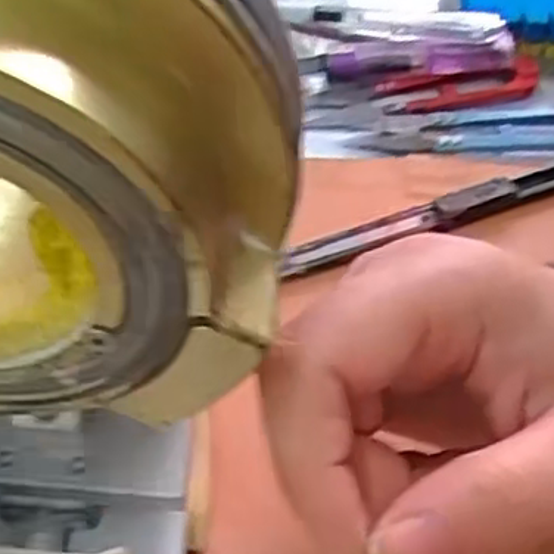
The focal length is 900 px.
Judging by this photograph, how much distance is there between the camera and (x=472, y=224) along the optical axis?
1.129ft

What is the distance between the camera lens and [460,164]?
36.2 centimetres

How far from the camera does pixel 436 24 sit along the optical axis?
0.39 m

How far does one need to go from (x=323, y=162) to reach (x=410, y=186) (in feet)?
0.12

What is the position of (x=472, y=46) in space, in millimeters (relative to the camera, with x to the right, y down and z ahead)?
(82, -97, 385)

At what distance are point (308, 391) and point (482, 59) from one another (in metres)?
0.25

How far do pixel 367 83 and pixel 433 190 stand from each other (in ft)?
0.21

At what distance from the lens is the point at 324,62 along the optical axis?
39.4cm

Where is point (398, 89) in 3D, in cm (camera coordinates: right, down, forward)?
(5.1, -8.0, 38.7)

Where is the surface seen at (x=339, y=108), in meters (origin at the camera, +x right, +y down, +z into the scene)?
(0.026, -0.072, 0.384)

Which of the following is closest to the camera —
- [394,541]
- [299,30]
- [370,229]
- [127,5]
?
[127,5]

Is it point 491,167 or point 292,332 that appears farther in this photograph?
point 491,167

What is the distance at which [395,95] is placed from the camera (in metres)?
0.39

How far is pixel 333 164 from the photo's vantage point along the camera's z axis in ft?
1.19

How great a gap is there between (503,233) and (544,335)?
151 millimetres

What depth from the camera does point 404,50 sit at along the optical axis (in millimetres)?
390

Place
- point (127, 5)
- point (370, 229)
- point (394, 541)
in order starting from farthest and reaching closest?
point (370, 229) > point (394, 541) > point (127, 5)

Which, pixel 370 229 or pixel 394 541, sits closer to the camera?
pixel 394 541

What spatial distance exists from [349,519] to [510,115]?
0.806 feet

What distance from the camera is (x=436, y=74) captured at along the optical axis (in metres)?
0.39

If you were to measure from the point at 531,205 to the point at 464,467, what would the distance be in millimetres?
190

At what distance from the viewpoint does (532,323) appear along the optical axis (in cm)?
19.8
